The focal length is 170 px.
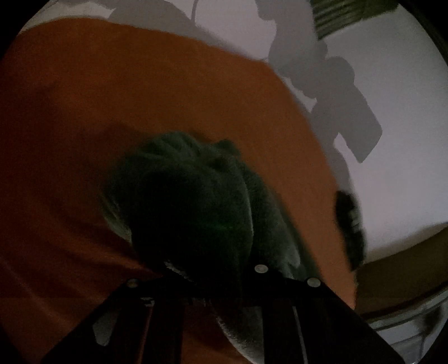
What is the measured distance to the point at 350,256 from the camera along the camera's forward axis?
61.2 centimetres

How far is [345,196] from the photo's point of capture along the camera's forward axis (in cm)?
72.1
